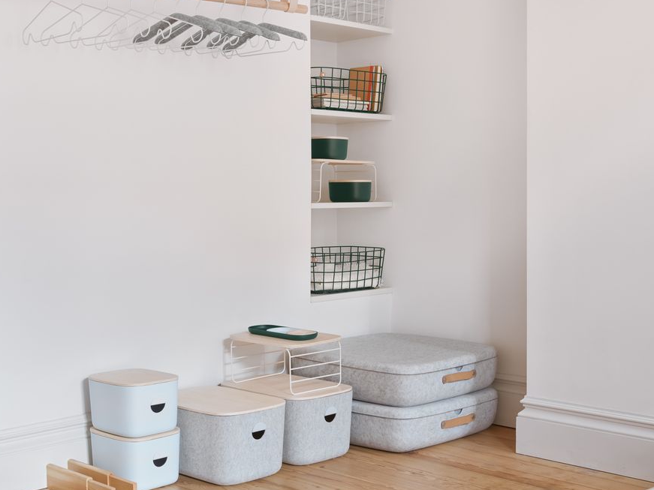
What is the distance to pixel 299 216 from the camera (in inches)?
136

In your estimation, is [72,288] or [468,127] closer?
[72,288]

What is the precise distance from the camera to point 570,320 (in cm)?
293

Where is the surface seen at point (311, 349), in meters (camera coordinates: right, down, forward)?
(-0.06, 0.41, 3.43)

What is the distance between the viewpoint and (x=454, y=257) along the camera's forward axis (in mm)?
3628

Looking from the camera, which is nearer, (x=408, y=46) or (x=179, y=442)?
(x=179, y=442)

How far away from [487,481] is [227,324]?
1.09m

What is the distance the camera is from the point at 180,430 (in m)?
2.82

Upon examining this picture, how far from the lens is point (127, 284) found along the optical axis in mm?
2919

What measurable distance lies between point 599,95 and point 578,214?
1.31 feet

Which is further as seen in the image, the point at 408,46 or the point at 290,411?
the point at 408,46

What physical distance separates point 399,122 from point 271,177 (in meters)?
0.78

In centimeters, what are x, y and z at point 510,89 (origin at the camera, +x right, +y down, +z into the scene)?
(74, -62, 343)

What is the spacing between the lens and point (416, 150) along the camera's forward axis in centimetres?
376

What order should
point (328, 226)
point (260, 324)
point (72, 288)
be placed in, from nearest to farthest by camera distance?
point (72, 288) → point (260, 324) → point (328, 226)

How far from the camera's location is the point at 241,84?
323 centimetres

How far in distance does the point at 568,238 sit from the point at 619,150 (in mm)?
340

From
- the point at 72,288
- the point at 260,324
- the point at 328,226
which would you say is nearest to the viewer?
the point at 72,288

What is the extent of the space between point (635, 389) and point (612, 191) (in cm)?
65

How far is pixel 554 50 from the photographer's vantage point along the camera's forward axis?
2.94 m

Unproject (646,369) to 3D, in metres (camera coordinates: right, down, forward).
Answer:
(1.03, 0.40, 2.76)

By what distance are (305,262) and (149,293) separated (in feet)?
2.41

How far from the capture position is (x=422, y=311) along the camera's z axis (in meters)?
3.75
